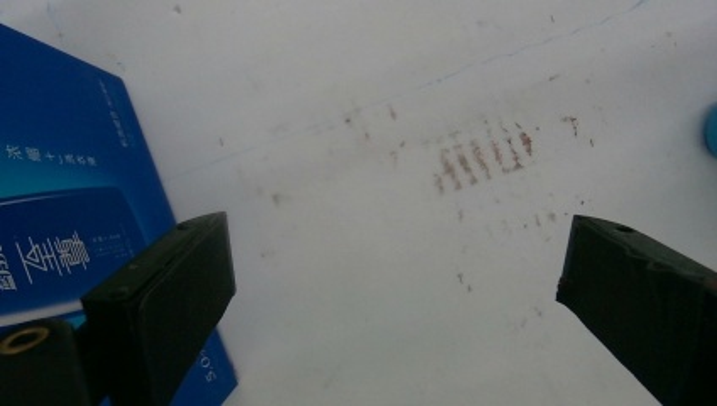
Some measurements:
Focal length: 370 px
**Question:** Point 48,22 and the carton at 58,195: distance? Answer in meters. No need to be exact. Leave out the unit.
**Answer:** 0.18

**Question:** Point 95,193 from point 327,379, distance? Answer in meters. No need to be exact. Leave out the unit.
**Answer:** 0.20

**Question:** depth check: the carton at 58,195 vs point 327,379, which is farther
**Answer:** point 327,379

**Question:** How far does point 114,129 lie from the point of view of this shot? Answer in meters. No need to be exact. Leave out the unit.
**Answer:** 0.24

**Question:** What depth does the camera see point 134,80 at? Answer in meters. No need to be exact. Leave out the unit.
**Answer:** 0.27

